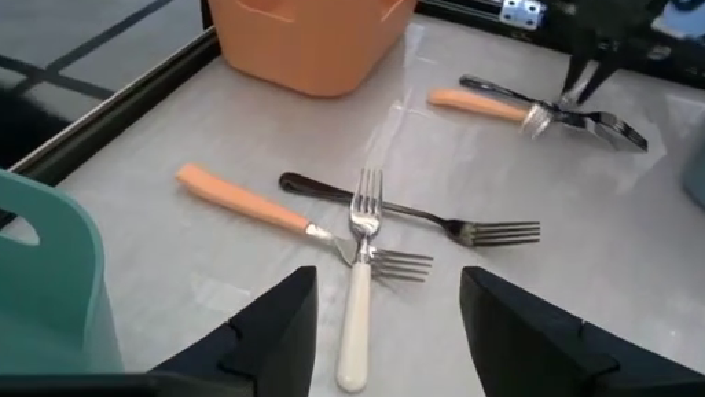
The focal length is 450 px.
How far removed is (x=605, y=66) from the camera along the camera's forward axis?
0.460 meters

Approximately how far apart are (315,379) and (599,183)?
1.104 ft

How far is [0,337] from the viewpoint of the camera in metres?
0.253

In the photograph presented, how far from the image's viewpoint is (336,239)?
340mm

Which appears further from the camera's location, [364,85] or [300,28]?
[364,85]

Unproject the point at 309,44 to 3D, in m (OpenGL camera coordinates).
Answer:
(-0.040, 0.144, -0.420)

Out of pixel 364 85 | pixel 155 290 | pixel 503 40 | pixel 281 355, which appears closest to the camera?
pixel 281 355

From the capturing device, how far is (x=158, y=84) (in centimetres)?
43.8

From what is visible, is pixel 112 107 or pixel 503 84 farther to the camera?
pixel 503 84

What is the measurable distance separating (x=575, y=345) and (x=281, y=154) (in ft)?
1.183

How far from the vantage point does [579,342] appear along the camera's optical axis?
6.7 cm

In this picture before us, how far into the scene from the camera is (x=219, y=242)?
0.330m

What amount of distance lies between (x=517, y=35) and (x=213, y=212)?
19.83 inches

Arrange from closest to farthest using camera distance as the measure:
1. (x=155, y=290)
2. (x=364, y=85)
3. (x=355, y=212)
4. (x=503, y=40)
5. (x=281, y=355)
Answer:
(x=281, y=355), (x=155, y=290), (x=355, y=212), (x=364, y=85), (x=503, y=40)

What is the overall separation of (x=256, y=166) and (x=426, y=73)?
0.265 m

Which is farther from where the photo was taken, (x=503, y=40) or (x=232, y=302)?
(x=503, y=40)

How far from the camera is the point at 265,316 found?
0.076m

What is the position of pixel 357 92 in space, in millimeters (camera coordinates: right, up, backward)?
(6, 117, -496)

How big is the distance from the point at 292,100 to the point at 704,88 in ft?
1.805

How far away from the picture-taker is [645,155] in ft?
1.558

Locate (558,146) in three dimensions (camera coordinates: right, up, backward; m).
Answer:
(0.216, 0.055, -0.468)

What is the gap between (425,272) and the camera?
329 millimetres

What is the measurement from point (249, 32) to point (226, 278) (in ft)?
0.820
